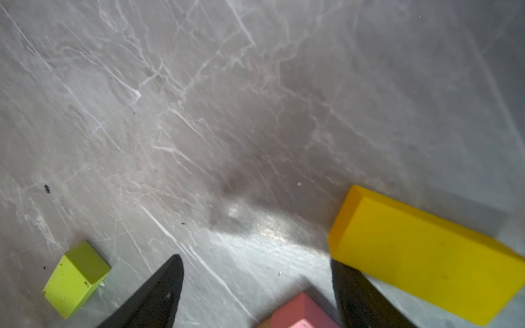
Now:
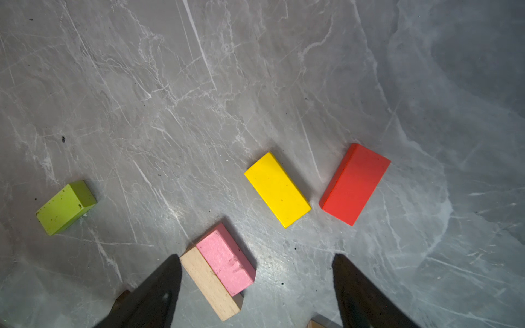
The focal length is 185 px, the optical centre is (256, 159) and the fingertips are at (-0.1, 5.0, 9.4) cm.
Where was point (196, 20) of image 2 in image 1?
out of view
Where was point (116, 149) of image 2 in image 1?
[113, 192]
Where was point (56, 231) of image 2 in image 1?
[71, 314]
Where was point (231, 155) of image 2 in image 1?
[307, 174]
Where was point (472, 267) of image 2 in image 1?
out of view
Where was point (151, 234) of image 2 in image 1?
[193, 308]
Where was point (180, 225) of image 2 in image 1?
[233, 296]
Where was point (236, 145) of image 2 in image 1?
[314, 151]
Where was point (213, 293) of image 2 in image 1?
out of view
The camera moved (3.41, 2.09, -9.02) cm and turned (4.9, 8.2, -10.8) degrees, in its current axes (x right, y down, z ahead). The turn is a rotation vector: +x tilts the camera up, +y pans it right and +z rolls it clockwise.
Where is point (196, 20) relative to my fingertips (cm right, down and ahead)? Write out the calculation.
In image 1: out of view, so can't triangulate
Depth by eye ≈ 17.4 cm
Right of the camera ≈ -5.7 cm
Down from the camera ≈ -12.2 cm
Offset = (right, down, depth) - fingertips = (-5.7, -12.2, 17.4) - (-0.1, 5.0, 9.4) = (-5.6, -17.2, 8.0) cm
Between the fingers? no
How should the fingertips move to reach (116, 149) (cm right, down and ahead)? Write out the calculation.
In image 1: (113, 192)
Lens distortion: small
Corrected for the turn = (113, 192) rotated by (-4.9, -8.2, 10.8) degrees = (57, 180)
Disparity in x = 57 - 116 = -59 px
Pixels from centre = 57 - 256 = -199 px
Depth = (focal length × move right - pixels from centre × move ahead) / disparity = (185 × 3.41 - (-199) × (-9.02)) / (-59) = (630.85 - 1794.98) / (-59) = -1164.13 / (-59) = 19.7 cm
Right of the camera ≈ -15.0 cm
Down from the camera ≈ -0.9 cm
Offset = (right, down, depth) - fingertips = (-15.0, -0.9, 19.7) - (-0.1, 5.0, 9.4) = (-14.9, -5.9, 10.3) cm
Between the fingers? no
